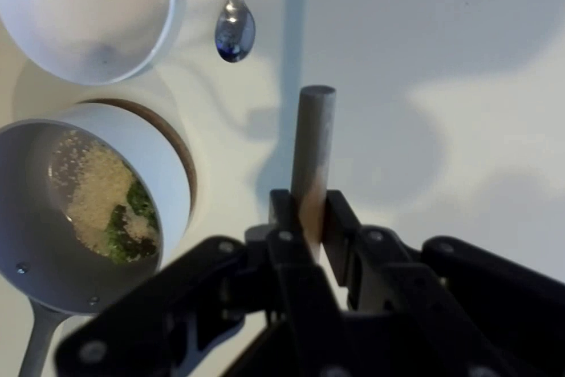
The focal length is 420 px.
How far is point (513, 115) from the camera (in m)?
0.387
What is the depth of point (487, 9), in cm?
36.3
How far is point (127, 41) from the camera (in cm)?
42.2
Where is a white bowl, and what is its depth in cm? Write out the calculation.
Pixel: (87, 15)
Edges: (4, 25), (173, 25)
Apparent size = 173 - 4 = 169 px
True size ≈ 16.4 cm
Distance from the camera = focal length · true size / apparent size = 420 · 16.4 / 169 = 40.8 cm
